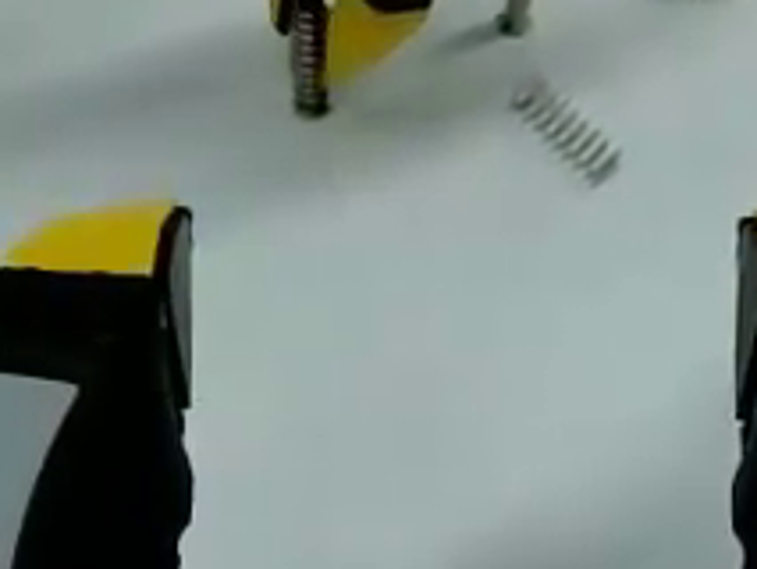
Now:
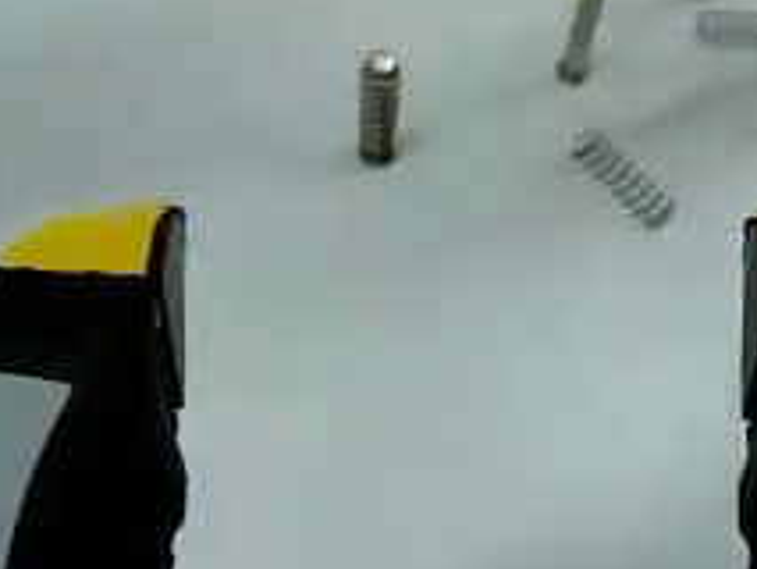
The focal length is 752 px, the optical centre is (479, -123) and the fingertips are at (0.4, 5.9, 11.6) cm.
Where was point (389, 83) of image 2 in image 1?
[321, 28]
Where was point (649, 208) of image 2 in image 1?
[592, 161]
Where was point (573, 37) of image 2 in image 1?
out of view
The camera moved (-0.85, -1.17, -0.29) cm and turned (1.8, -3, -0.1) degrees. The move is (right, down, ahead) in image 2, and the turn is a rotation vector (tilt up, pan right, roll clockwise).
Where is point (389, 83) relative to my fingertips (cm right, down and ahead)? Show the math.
Same point in image 1: (321, 28)
Lens distortion: too large to triangulate
Depth ≈ 27.2 cm
Right of the camera ≈ -3.4 cm
Down from the camera ≈ 7.7 cm
From the fingertips = (right, down, depth) - fingertips = (-3.4, 7.7, 27.2) - (0.4, 5.9, 11.6) = (-3.8, 1.8, 15.6) cm
Would closing now pinch that exact spot? no
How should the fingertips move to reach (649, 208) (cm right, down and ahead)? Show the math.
Same point in image 1: (592, 161)
Lens distortion: too large to triangulate
Depth ≈ 28.4 cm
Right of the camera ≈ 7.0 cm
Down from the camera ≈ 13.7 cm
From the fingertips = (right, down, depth) - fingertips = (7.0, 13.7, 28.4) - (0.4, 5.9, 11.6) = (6.6, 7.8, 16.8) cm
Would closing now pinch that exact spot? no
